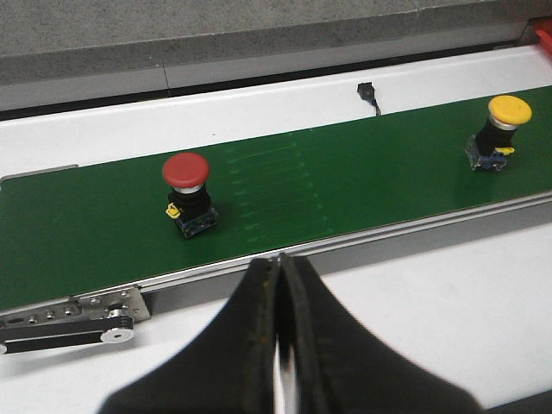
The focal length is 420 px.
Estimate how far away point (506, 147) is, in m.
0.417
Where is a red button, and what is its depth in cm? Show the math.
Location: (186, 168)
Edge pixels: (163, 170), (209, 170)
Size in pixels = 209 - 163 = 46 px
Physical size ≈ 3.6 cm
Distance = focal length · physical size / size in pixels = 420 · 3.6 / 46 = 32.9 cm
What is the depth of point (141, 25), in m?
0.567
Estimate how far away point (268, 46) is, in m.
0.592
